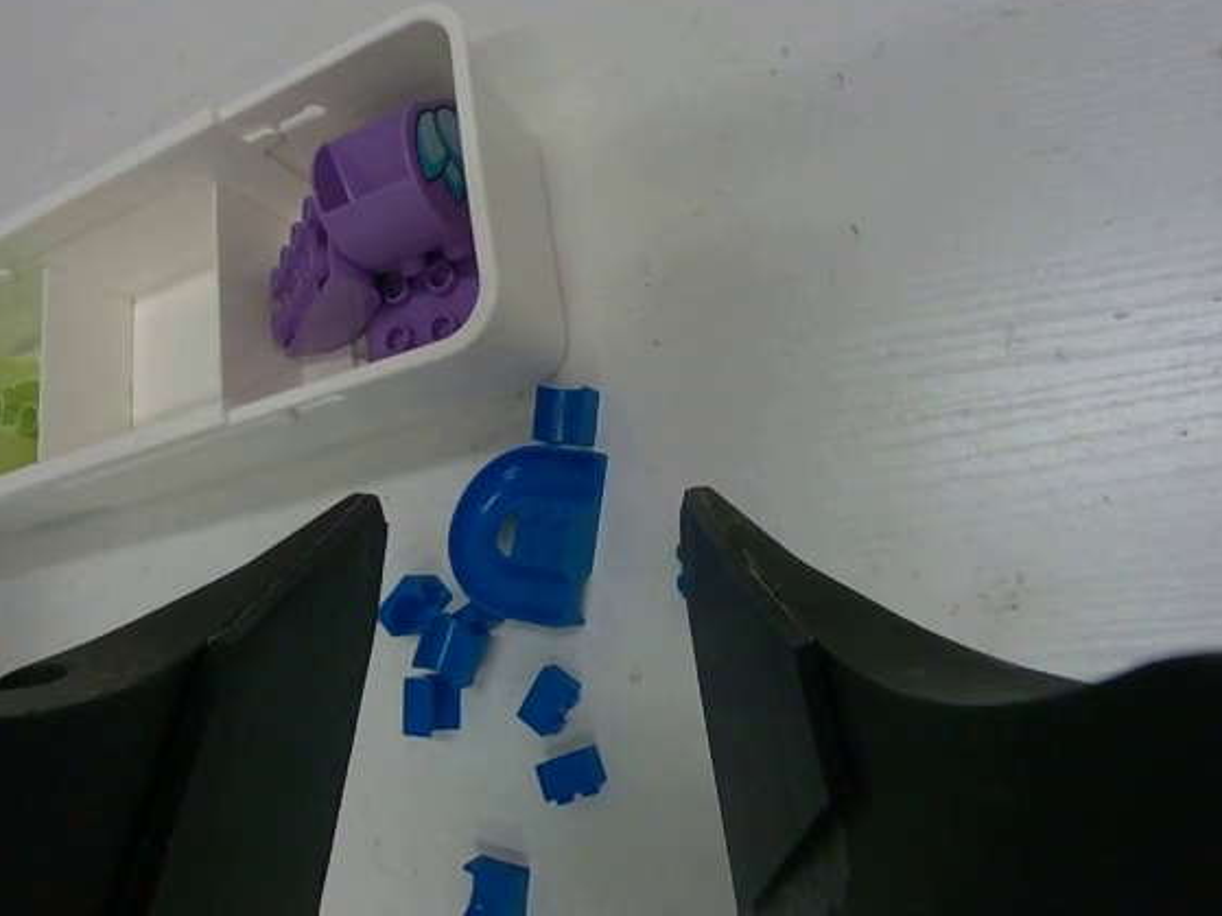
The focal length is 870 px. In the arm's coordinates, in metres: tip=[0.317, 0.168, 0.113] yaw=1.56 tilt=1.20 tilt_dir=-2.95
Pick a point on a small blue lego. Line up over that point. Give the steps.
Small blue lego: at (554, 691)
Going straight down, the gripper lands at: (705, 554)
Offset right in the picture ≈ -0.043 m
Offset up in the picture ≈ -0.034 m
Picture right, in the arm's axes = (cos(yaw), sin(yaw)) = (cos(1.56), sin(1.56)) = (0.011, 1.000)
Picture up, in the arm's axes = (-sin(yaw), cos(yaw)) = (-1.000, 0.011)
Move = offset right · picture right + offset up · picture up = -0.043 · (0.011, 1.000) + (-0.034) · (-1.000, 0.011) = (0.034, -0.043) m
Target = tip + move = (0.317, 0.168) + (0.034, -0.043) = (0.351, 0.125) m
Length of the move = √(0.034² + (-0.043)²) = 0.055 m
Lined up before moving (within 0.02 m)? 0.055 ≥ 0.02, so no
